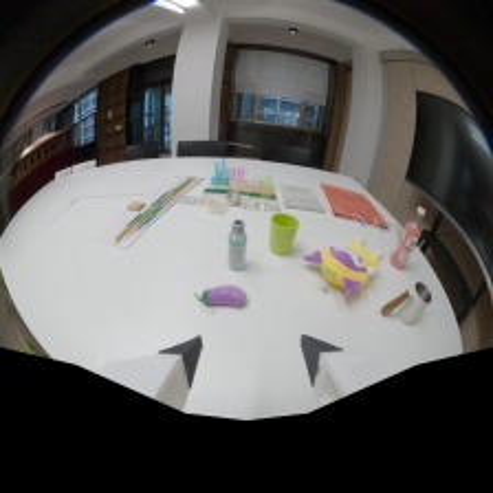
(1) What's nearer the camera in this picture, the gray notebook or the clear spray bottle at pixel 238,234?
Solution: clear spray bottle
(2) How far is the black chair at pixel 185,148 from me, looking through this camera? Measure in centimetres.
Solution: 153.1
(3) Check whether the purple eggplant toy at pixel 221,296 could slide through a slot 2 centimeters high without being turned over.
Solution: no
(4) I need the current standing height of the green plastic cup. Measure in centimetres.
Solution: 8.9
